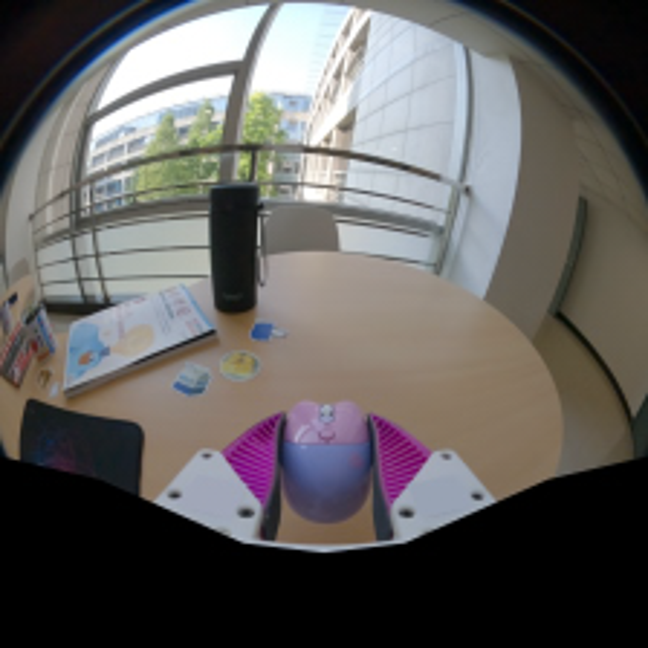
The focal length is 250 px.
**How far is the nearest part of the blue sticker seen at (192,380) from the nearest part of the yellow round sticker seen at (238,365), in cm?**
1.7 centimeters

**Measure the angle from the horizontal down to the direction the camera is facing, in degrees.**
33°

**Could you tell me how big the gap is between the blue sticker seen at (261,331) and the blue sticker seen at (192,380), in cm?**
9.7 centimeters

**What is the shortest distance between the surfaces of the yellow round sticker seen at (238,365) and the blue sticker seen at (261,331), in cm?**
3.7 centimeters

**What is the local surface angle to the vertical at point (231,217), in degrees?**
3°

